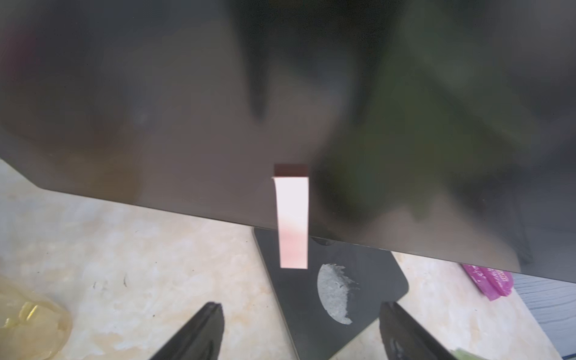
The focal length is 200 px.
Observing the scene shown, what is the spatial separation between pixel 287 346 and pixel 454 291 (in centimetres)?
39.1

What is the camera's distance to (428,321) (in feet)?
1.185

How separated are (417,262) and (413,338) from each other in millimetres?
440

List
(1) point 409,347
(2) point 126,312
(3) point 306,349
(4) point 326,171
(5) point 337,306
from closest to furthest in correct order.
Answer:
(1) point 409,347
(4) point 326,171
(2) point 126,312
(3) point 306,349
(5) point 337,306

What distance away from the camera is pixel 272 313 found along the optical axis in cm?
27.3

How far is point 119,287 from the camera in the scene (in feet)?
0.764

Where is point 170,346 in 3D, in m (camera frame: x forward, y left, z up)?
(0.064, 0.037, -0.050)

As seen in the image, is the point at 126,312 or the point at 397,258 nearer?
the point at 126,312

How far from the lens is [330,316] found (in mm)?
290

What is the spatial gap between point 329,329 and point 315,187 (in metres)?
0.259

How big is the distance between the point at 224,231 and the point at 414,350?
0.280 meters

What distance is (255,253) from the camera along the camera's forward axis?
0.999 ft

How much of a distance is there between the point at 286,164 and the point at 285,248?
0.058 metres

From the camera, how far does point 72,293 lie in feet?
0.715

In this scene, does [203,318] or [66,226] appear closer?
[203,318]

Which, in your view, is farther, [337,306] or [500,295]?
[500,295]

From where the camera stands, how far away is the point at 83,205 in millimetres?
261

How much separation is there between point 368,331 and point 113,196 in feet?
1.204

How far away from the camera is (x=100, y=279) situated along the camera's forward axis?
23.1 cm

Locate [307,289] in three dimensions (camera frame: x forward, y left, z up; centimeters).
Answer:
(29.6, -2.9, -15.2)

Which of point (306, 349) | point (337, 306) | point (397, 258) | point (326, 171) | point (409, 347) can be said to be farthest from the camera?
point (397, 258)

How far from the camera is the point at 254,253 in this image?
30.4cm

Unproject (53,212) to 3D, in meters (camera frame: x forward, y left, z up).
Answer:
(0.248, 0.278, -0.037)
